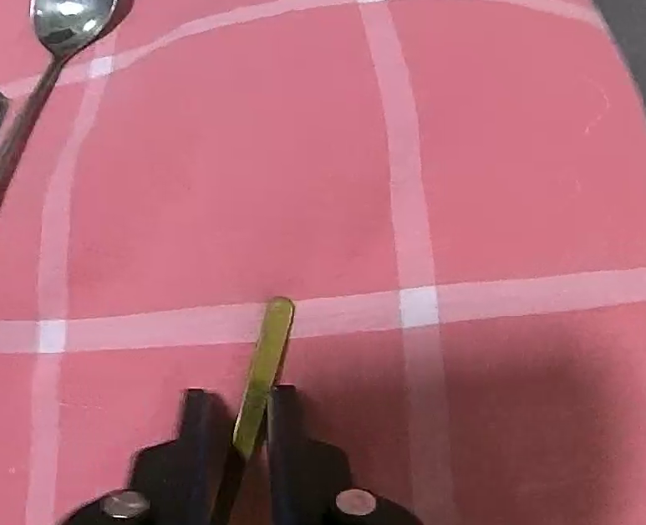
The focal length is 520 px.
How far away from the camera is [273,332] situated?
11.3 cm

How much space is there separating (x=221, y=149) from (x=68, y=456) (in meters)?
0.090

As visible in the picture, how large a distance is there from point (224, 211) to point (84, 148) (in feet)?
0.178

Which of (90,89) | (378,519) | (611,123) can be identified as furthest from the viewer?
(90,89)

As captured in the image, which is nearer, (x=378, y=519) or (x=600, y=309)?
(x=378, y=519)

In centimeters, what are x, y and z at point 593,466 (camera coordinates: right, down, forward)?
(6.6, 4.6, 10.3)

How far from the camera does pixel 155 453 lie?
85mm

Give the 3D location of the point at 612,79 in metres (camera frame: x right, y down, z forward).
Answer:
(0.096, -0.058, 0.139)

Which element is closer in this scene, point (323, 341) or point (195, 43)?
point (323, 341)

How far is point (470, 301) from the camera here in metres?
0.117

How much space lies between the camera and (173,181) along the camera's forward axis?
134 millimetres

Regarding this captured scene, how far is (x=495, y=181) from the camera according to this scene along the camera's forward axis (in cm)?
12.6

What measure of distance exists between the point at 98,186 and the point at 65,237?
0.018 m

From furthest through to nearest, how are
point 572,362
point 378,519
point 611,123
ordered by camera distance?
point 611,123, point 572,362, point 378,519

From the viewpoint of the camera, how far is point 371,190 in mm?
128

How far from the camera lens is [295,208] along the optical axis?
0.128 meters

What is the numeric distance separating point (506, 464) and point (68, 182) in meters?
0.140

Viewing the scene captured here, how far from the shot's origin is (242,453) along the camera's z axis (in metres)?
0.103

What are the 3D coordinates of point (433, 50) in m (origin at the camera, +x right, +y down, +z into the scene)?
(0.034, -0.061, 0.140)

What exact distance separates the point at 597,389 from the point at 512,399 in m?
0.023

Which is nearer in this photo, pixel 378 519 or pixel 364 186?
pixel 378 519

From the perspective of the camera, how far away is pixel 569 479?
0.335 feet
